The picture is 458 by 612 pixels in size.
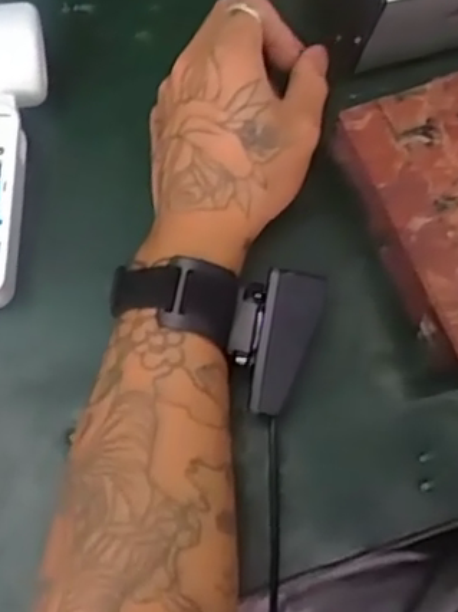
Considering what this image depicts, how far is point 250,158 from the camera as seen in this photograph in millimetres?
391

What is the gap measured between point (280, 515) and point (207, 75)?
0.709 feet

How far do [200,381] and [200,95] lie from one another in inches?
5.39

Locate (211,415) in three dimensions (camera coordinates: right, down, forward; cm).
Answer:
(-0.9, 4.7, 37.3)

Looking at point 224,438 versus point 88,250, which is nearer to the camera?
point 224,438

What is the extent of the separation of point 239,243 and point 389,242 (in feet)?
0.291

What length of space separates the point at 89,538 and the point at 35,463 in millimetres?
82

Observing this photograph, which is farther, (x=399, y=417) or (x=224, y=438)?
(x=399, y=417)

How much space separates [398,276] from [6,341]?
208 mm

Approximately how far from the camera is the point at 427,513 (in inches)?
16.65

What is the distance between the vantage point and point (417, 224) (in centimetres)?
42.0

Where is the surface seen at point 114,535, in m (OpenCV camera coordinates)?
(-0.047, 0.092, 0.342)

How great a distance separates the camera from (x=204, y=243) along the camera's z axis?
395mm

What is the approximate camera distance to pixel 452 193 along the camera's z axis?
426 millimetres

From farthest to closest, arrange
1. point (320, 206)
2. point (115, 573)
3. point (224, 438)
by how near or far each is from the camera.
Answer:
1. point (320, 206)
2. point (224, 438)
3. point (115, 573)

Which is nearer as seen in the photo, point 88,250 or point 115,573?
point 115,573

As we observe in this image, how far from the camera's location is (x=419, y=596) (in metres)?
0.550

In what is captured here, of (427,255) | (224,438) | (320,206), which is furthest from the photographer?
(320,206)

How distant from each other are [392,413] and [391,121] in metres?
0.150

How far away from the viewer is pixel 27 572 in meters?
0.391

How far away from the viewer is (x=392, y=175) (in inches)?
16.67

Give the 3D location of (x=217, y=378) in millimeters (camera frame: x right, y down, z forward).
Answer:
(-6, 32, 381)

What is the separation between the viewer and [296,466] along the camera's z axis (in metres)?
0.424
